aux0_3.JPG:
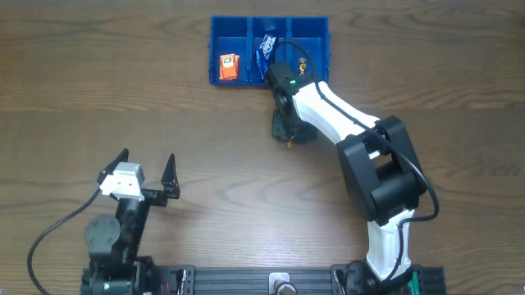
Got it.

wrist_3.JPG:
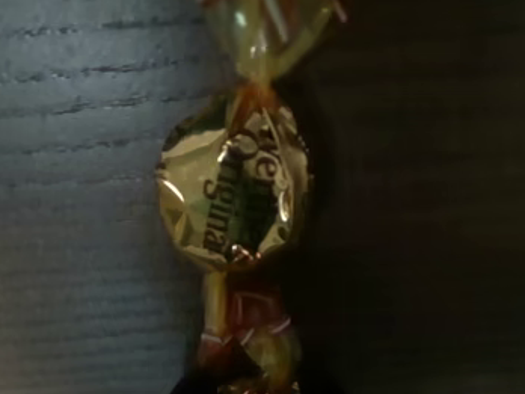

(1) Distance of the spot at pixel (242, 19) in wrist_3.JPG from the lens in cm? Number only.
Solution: 6.5
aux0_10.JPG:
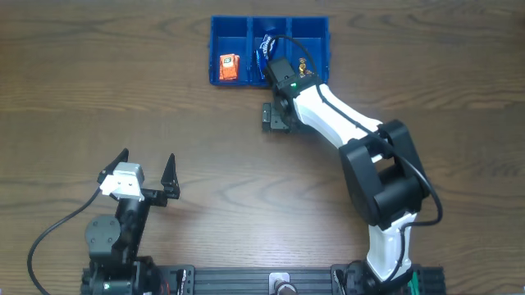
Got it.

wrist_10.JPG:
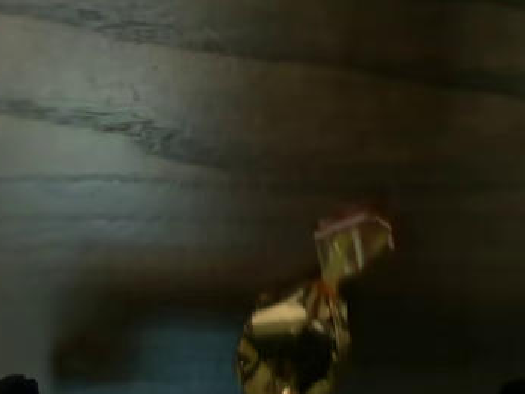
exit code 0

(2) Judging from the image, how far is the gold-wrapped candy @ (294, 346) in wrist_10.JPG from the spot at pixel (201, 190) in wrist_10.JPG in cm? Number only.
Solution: 3.5
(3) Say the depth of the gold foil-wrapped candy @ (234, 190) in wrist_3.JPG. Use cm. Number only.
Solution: 6.7
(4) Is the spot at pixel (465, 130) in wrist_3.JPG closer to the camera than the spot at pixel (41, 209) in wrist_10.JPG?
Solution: yes
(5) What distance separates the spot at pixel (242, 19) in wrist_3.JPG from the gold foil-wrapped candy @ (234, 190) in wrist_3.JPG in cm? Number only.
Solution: 2.2
